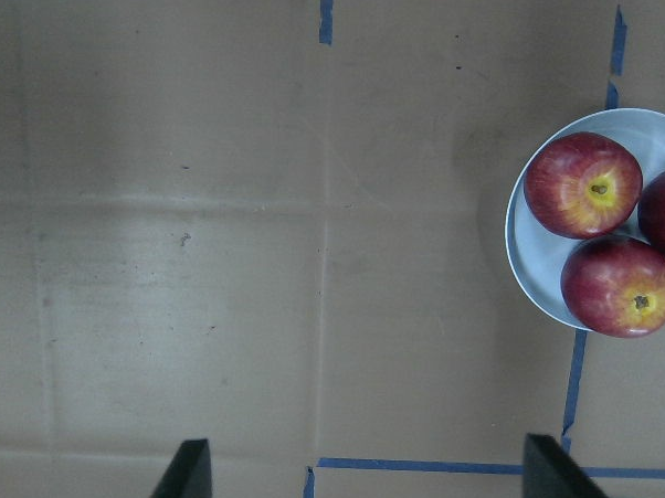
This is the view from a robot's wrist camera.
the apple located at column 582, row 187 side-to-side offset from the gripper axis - 16.9 cm to the right
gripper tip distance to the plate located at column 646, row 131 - 39.0 cm
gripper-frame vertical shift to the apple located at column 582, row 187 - 9.4 cm up
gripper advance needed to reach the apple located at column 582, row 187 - 21.0 cm
